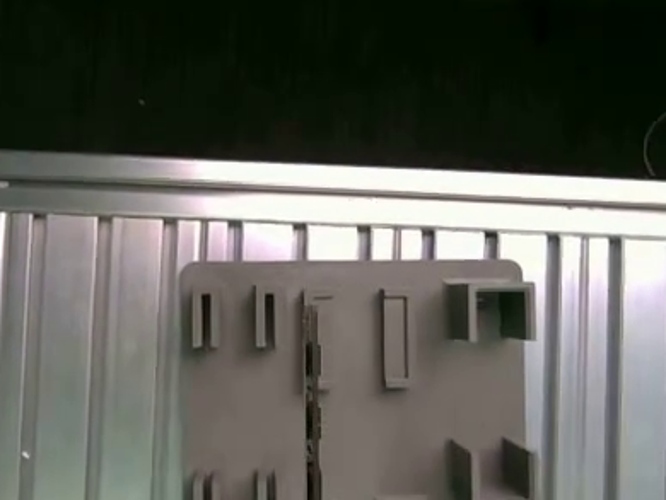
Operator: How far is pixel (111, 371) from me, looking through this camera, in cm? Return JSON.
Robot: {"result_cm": 39.5}
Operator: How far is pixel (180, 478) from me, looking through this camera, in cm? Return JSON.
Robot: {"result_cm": 39.6}
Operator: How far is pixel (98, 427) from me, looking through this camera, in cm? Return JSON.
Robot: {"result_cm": 39.2}
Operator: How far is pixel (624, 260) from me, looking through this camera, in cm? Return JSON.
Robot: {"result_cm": 44.1}
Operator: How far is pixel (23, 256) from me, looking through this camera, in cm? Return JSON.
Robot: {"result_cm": 39.3}
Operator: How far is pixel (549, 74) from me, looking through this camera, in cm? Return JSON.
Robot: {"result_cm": 129.7}
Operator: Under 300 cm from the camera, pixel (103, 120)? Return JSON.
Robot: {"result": true}
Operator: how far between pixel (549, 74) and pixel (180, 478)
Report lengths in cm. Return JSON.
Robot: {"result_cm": 112.4}
